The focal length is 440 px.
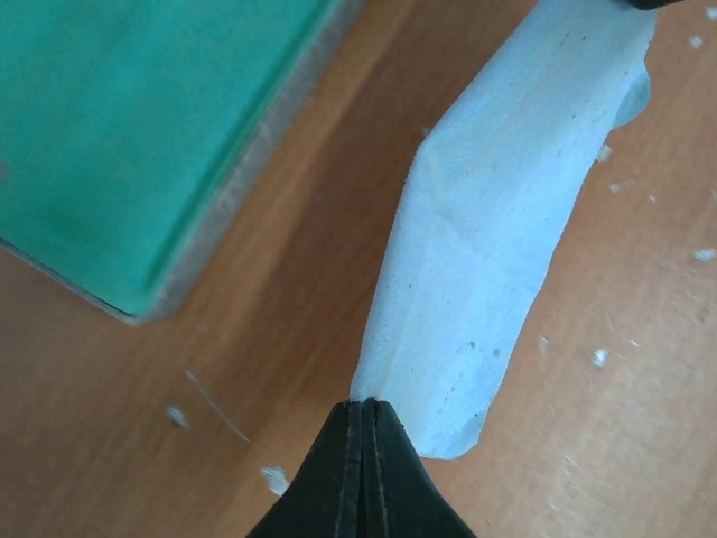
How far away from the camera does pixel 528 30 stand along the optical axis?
0.332 feet

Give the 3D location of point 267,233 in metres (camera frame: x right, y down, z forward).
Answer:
(-0.029, -0.012, 0.145)

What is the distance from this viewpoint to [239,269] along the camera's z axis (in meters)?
0.144

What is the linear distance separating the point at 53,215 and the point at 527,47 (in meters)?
0.152

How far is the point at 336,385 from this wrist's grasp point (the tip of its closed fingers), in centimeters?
4.5

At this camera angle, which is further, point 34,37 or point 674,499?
point 34,37

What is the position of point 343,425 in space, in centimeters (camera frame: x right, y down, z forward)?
(-0.2, 2.8, 8.0)

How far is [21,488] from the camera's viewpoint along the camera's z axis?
137 millimetres

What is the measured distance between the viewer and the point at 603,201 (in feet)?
0.471

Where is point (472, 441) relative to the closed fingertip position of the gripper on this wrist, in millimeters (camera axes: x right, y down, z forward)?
(35, 18, 40)

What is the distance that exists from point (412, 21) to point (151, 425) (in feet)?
0.527

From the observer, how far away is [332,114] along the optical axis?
14.9 cm

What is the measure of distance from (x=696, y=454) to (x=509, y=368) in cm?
6.3

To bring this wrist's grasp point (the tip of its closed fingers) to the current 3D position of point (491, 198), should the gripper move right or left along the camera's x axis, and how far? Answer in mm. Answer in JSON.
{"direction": "right", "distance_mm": 34}

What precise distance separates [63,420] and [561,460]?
0.521 ft

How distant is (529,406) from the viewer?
0.137 m

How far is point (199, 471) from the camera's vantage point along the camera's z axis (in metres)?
0.137

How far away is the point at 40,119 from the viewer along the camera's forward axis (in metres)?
0.150

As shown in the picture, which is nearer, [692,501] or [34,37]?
[692,501]

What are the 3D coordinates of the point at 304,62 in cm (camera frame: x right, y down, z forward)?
(-1.7, -7.0, 14.7)

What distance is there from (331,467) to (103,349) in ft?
0.359

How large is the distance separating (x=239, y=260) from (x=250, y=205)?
1.9cm

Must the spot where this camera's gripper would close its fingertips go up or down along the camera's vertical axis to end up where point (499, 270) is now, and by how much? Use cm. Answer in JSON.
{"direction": "up", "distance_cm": 3.5}

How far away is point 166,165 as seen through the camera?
5.77 inches
